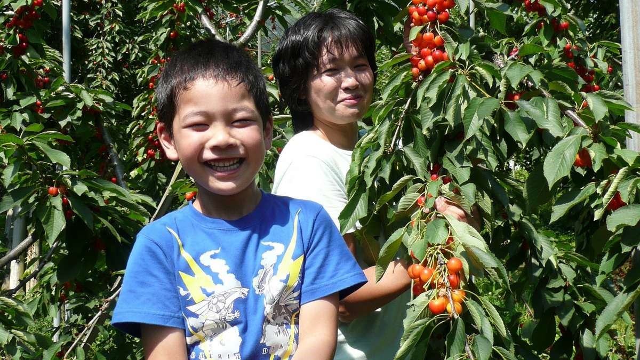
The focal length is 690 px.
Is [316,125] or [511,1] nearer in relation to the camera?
[316,125]

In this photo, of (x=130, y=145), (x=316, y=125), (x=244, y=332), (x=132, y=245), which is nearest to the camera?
(x=244, y=332)

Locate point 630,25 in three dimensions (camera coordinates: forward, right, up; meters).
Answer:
(1.54, 0.69, 0.35)

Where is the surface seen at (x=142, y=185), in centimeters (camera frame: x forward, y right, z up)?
(329, -85, -3)

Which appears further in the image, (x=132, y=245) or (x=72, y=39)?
(x=72, y=39)

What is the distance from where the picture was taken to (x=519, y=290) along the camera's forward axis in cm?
205

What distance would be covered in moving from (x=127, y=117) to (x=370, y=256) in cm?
475

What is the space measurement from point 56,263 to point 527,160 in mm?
3625

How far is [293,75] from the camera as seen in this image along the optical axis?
5.90 feet

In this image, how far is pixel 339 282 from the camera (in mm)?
1266

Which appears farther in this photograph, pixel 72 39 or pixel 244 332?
pixel 72 39

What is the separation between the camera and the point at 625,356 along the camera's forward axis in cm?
341

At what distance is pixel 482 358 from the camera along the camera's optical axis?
1260 millimetres

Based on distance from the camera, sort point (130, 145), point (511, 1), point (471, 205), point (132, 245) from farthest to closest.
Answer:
point (130, 145), point (511, 1), point (132, 245), point (471, 205)

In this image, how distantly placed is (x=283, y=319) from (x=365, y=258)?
1.62 feet

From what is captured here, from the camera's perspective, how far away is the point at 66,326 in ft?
9.60

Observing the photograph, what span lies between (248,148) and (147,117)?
2.44 metres

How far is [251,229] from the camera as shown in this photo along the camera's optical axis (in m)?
1.28

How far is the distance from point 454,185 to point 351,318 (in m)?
0.38

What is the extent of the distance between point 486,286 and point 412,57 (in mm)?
3883

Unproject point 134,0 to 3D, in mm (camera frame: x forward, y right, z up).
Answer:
(6180, -1666, 1611)

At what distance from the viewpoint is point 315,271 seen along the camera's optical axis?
4.15 feet

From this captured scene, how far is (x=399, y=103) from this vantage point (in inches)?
69.0
